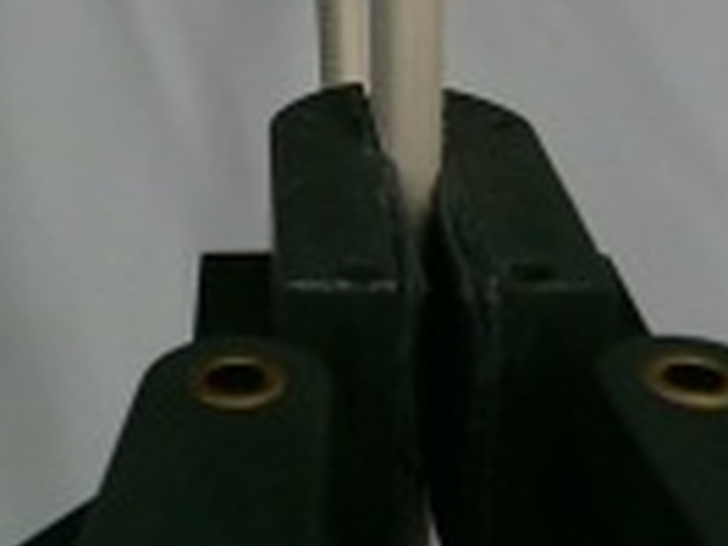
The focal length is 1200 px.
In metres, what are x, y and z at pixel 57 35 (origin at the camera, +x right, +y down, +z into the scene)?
(-0.074, -0.057, 0.279)

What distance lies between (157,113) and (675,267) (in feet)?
0.392

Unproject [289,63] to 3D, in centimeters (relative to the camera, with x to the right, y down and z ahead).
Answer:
(-1.8, -5.0, 28.4)

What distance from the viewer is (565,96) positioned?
28.8 cm

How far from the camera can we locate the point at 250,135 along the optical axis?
0.889 ft

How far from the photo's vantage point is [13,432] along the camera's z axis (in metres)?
0.226

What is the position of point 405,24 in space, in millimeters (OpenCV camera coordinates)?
(3, -19, 90)

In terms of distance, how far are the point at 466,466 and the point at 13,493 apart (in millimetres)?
155

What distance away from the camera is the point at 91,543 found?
62 millimetres

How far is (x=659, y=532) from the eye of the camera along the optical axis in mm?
68

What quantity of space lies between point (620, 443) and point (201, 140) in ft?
0.674

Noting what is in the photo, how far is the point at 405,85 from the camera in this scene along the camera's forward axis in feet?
0.302

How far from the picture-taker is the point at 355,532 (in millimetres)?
84

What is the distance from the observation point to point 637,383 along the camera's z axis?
76mm

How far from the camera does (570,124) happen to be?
0.283 m

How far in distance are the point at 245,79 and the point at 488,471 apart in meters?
0.208
